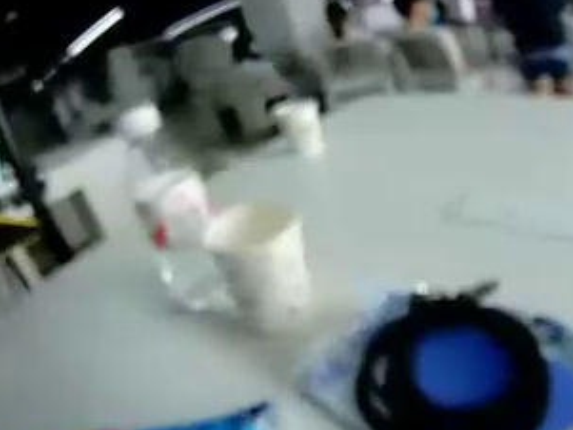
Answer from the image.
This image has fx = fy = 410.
Wedging a spacer between the bottle located at (168, 187) and the paper cup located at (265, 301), should it be placed just right or left of the paper cup in the image? left
If the image were mirrored left to right before planning, on which side, right or left, would the bottle located at (168, 187) appear? right
